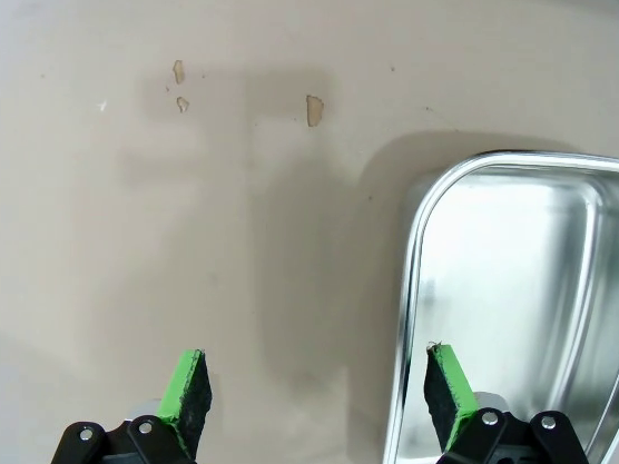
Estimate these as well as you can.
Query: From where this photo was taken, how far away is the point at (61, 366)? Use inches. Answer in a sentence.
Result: The depth of the point at (61, 366) is 7.4 in.
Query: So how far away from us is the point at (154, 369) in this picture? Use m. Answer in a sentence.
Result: The depth of the point at (154, 369) is 0.186 m.
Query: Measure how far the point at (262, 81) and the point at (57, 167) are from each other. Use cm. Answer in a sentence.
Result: As the crow flies, the point at (262, 81) to the point at (57, 167) is 10.3 cm.
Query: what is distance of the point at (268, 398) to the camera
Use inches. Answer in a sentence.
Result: In camera coordinates, the point at (268, 398) has a depth of 7.4 in.
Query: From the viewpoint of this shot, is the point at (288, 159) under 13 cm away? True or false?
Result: False.
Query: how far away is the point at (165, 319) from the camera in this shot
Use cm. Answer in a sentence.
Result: The camera is separated from the point at (165, 319) by 17.9 cm.
